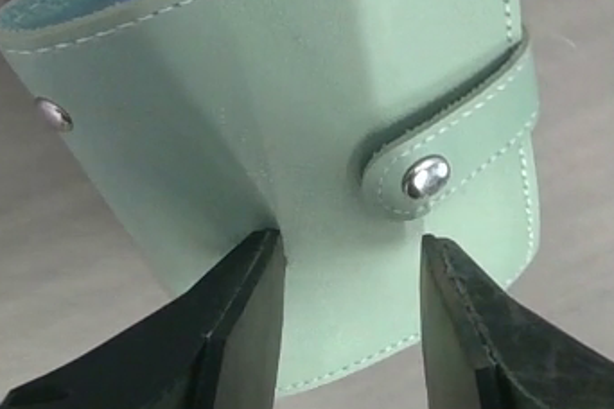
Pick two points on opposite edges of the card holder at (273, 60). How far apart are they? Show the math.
Real size ~ 8.1 cm
Edge pixels: (117, 214), (520, 13)
Size in the image = sqrt((520 - 117)**2 + (214 - 13)**2) = 450 px
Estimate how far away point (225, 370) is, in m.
0.085
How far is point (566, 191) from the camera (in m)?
0.199
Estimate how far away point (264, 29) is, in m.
0.121
